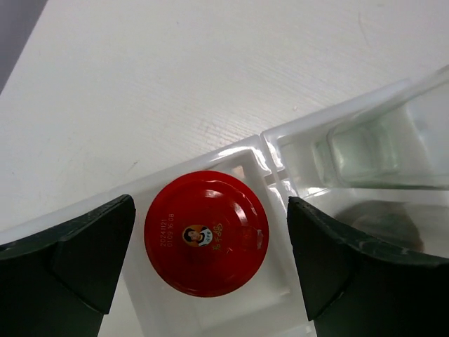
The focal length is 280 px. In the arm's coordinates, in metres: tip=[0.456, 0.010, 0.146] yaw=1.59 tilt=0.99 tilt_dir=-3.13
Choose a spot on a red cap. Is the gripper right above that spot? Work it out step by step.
Red cap: at (207, 232)
Going straight down, the gripper lands at: (209, 202)
Offset right in the picture: about -0.001 m
Offset up in the picture: about -0.015 m
Picture right, in the arm's axes = (cos(yaw), sin(yaw)) = (cos(1.59), sin(1.59)) = (-0.019, 1.000)
Picture up, in the arm's axes = (-sin(yaw), cos(yaw)) = (-1.000, -0.019)
Move = offset right * picture right + offset up * picture up = -0.001 * (-0.019, 1.000) + (-0.015) * (-1.000, -0.019) = (0.015, -0.001) m
Target = tip + move = (0.456, 0.010) + (0.015, -0.001) = (0.471, 0.009) m
Length of the move = sqrt(0.015^2 + (-0.001)^2) = 0.015 m
Lined up (within 0.02 m)? 0.015 < 0.02, so yes
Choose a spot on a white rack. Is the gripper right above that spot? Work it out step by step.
White rack: at (277, 158)
Going straight down, the gripper lands at: (209, 202)
Offset right in the picture: about 0.048 m
Offset up in the picture: about 0.032 m
Picture right, in the arm's axes = (cos(yaw), sin(yaw)) = (cos(1.59), sin(1.59)) = (-0.019, 1.000)
Picture up, in the arm's axes = (-sin(yaw), cos(yaw)) = (-1.000, -0.019)
Move = offset right * picture right + offset up * picture up = 0.048 * (-0.019, 1.000) + 0.032 * (-1.000, -0.019) = (-0.033, 0.047) m
Target = tip + move = (0.456, 0.010) + (-0.033, 0.047) = (0.423, 0.057) m
Length of the move = sqrt((-0.033)^2 + 0.047^2) = 0.057 m
Lined up (within 0.02 m)? 0.057 >= 0.02, so no
